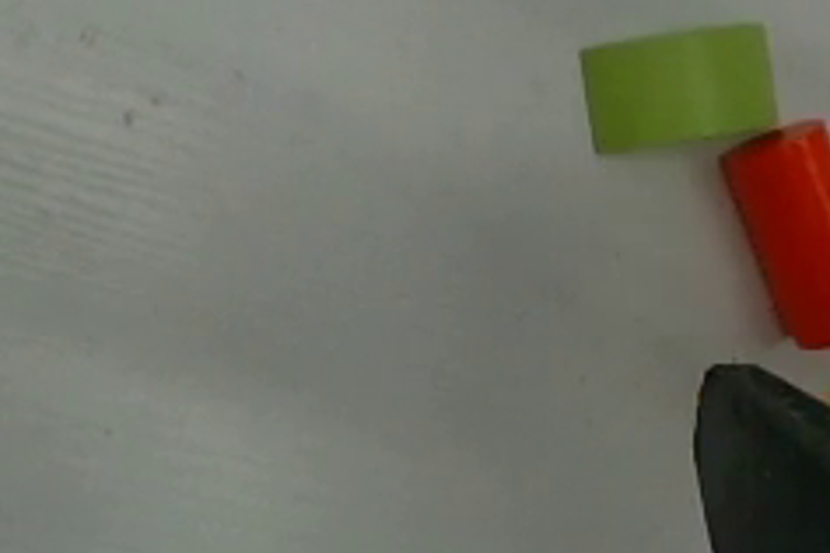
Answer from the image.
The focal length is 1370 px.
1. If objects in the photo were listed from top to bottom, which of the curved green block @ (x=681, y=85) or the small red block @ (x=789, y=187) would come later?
the small red block
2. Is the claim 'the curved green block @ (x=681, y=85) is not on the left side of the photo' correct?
yes
